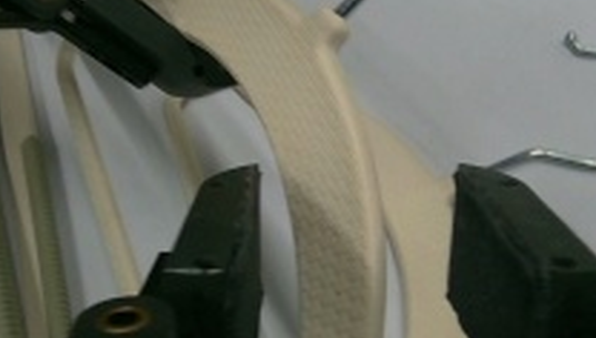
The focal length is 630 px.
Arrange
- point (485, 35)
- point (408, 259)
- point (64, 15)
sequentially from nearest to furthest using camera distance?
point (64, 15)
point (408, 259)
point (485, 35)

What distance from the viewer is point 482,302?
88mm

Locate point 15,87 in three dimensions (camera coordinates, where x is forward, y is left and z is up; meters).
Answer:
(0.234, 0.105, 0.031)

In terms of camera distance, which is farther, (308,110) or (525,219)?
(308,110)

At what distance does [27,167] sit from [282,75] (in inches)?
5.00

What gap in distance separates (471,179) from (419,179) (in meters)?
0.092

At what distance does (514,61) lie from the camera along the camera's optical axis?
20.9 centimetres

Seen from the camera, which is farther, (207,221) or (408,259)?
(408,259)

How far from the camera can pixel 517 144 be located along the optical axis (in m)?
0.190

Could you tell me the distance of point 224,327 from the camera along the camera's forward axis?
2.89 inches

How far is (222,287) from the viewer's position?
73mm

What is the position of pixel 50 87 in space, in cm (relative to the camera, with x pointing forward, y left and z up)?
(23.4, 9.2, 3.0)

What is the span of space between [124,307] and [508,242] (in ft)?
0.158

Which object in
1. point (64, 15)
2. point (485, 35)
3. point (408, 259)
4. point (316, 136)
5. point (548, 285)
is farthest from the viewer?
point (485, 35)

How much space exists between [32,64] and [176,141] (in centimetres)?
7.6

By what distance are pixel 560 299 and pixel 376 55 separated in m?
0.158

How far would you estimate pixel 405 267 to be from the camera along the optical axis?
0.172 meters

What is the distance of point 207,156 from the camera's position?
205mm

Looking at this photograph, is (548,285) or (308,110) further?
(308,110)

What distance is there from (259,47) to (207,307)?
0.066 meters

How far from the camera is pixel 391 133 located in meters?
0.199

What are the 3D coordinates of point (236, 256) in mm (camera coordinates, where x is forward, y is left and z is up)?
(78, 8, -11)

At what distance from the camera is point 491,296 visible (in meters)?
0.084
